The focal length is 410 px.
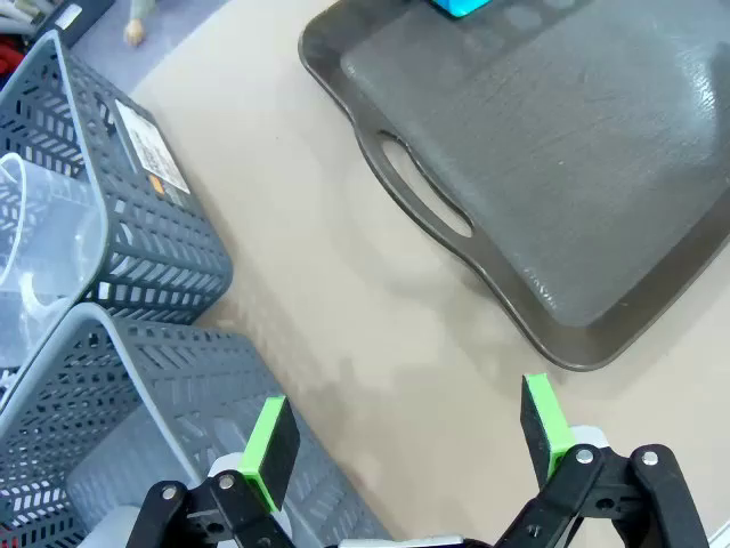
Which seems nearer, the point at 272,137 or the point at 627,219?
the point at 627,219

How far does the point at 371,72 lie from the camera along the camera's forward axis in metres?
0.265

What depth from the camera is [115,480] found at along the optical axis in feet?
0.929

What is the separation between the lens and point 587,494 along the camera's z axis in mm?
75

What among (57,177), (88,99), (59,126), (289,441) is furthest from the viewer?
(59,126)

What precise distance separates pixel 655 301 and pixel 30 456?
43.6 centimetres

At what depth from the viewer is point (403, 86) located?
25.9 centimetres

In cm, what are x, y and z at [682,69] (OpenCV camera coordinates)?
(23.1, -15.5, 21.0)

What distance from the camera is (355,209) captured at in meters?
0.263

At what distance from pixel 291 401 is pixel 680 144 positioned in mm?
314

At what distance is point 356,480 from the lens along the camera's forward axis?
24.7 centimetres

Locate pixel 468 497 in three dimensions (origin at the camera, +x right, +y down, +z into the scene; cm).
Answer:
(6.3, 13.5, 22.9)

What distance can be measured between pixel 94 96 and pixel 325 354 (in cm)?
23.1

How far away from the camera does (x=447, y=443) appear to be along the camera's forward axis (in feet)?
0.774

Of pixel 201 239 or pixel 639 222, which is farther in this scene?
pixel 201 239

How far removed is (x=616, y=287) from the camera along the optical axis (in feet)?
0.711

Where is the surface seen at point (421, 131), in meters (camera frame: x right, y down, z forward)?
(0.035, -0.095, 0.253)

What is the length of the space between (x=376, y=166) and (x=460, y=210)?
5.8cm

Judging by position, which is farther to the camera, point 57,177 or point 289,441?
point 57,177

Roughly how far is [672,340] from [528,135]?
0.159 meters

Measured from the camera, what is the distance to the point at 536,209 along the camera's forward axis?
0.762 feet

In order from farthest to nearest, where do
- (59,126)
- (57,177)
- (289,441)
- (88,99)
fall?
(59,126) > (57,177) > (88,99) > (289,441)

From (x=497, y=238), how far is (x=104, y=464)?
0.363 meters
